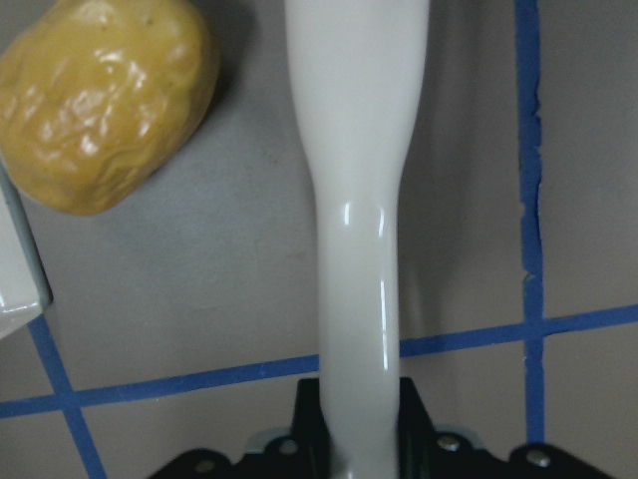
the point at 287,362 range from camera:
23.0 centimeters
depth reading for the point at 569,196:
20.7 centimeters
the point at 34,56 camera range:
14.9 centimeters
